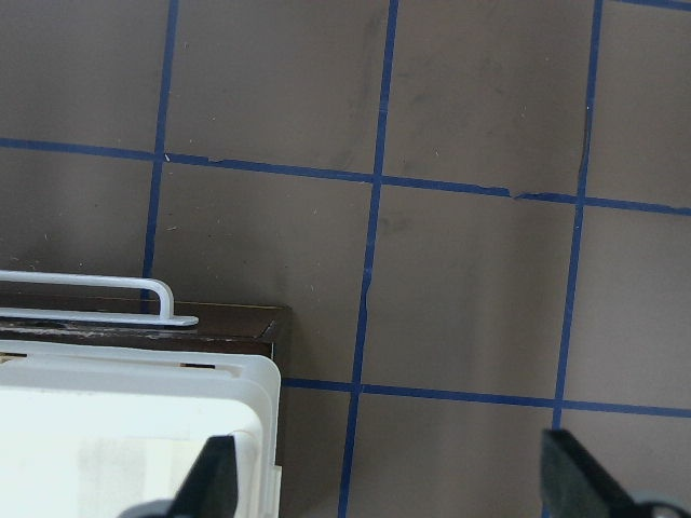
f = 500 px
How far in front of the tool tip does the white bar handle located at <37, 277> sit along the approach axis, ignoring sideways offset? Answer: Around 26.8 centimetres.
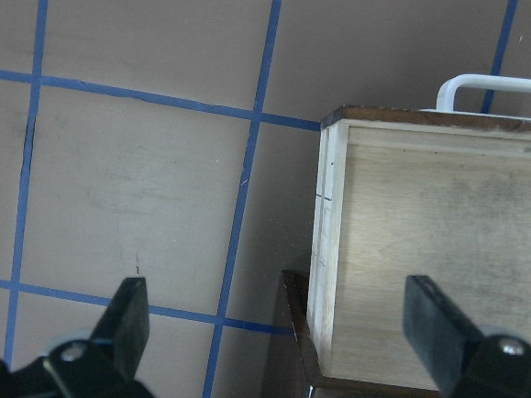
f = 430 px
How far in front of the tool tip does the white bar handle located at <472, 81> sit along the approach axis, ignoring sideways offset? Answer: Around 22.6 centimetres.
